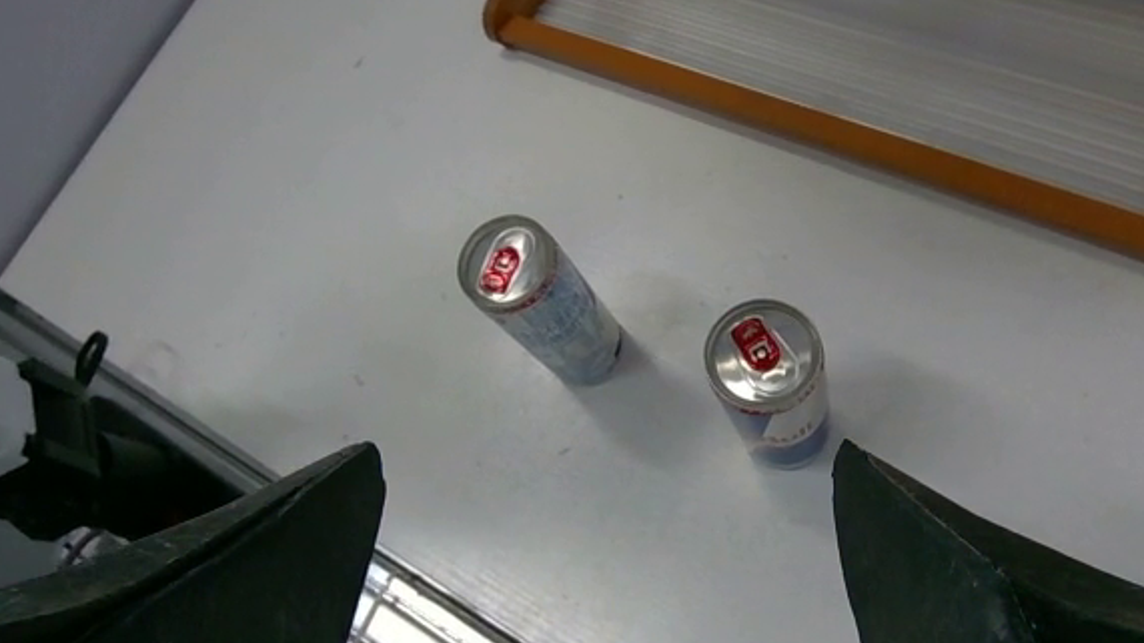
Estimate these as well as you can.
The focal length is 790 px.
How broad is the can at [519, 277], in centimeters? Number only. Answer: 4.7
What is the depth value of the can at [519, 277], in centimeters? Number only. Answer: 38.8
